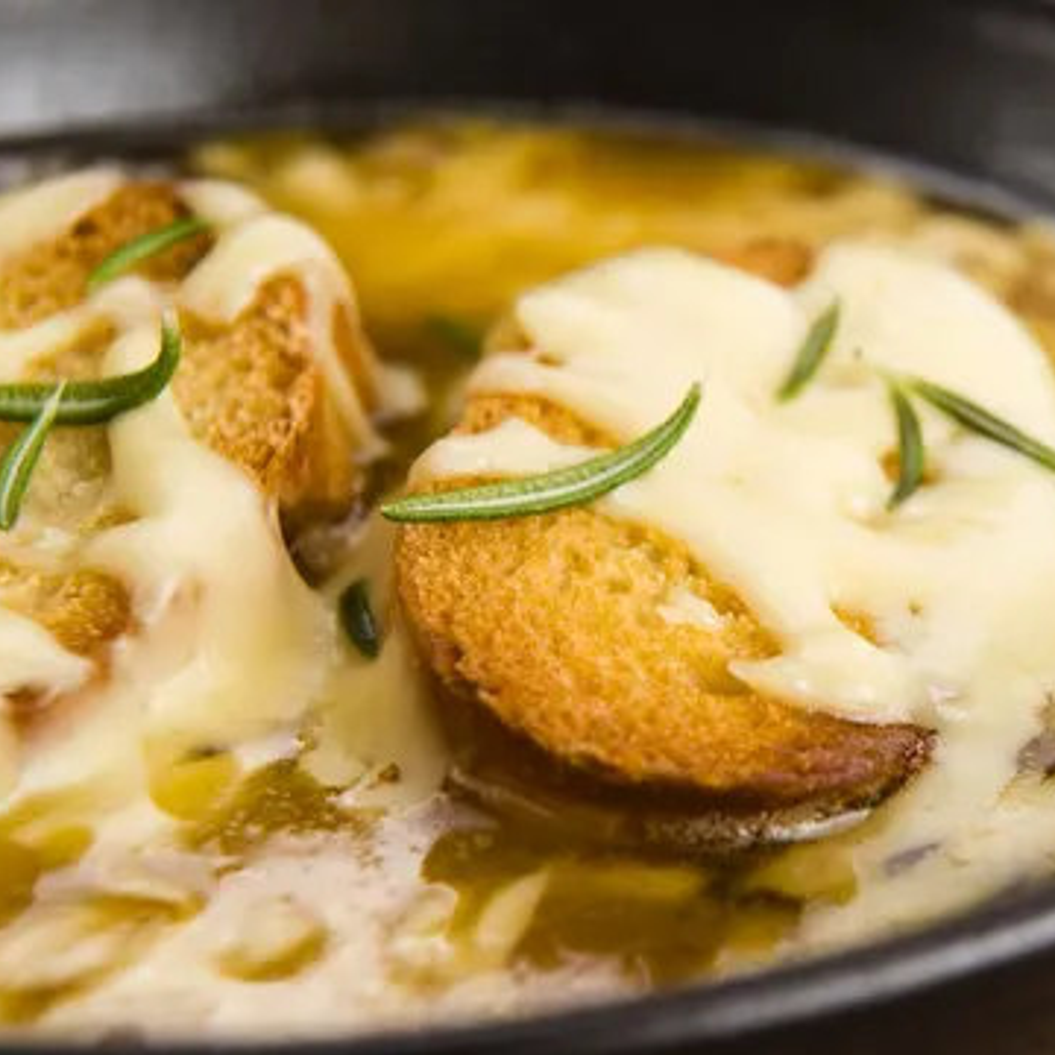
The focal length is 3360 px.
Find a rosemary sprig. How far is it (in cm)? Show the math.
Position in the image: (552, 482)
Opposite edges: (391, 520), (693, 420)
Size in the image = sqrt((693 - 391)^2 + (520 - 420)^2) = 318 px
Actual size: about 2.3 cm
Distance = focal length * actual size / size in the image = 3360 * 2.3 / 318 = 24.3 cm
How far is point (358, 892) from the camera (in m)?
0.23
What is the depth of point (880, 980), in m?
0.19
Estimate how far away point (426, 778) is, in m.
0.24
